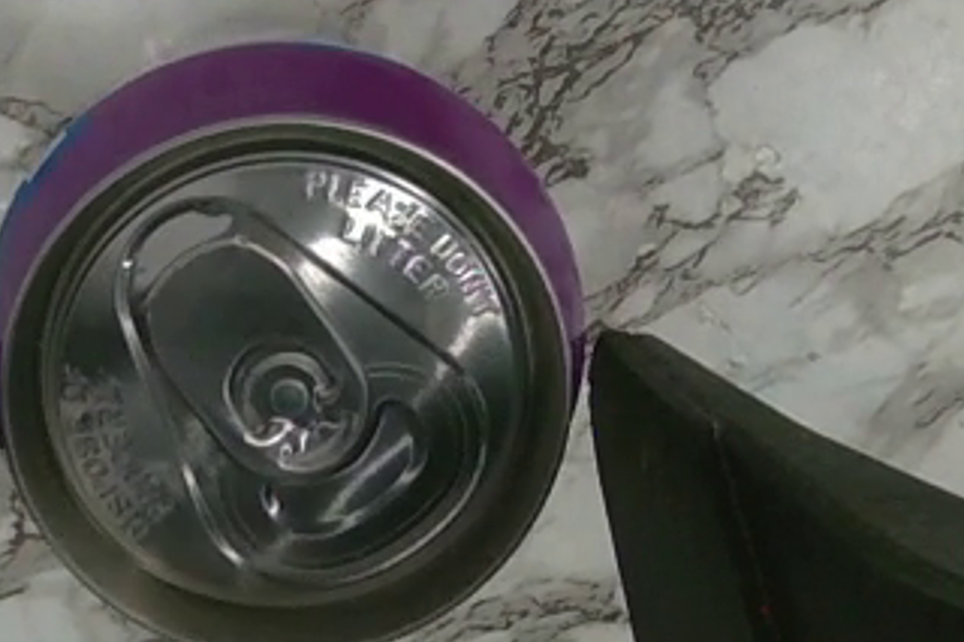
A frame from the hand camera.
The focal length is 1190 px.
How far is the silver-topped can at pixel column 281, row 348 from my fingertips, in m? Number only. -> 0.039
